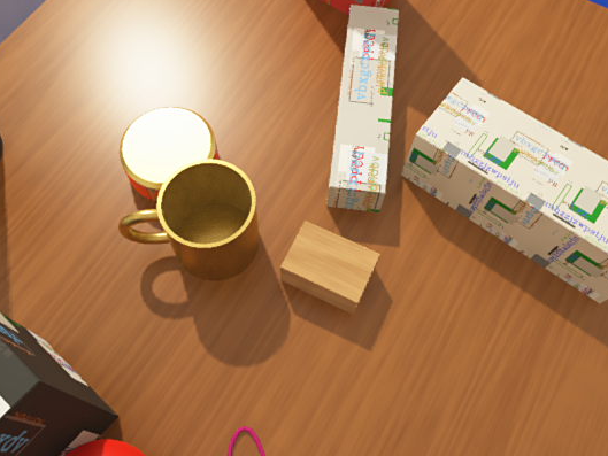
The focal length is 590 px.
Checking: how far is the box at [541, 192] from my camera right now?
Its depth is about 462 millimeters.

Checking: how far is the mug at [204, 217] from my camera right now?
The mug at [204, 217] sits about 515 millimeters away.

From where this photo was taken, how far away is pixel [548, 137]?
The depth is 482 millimeters.

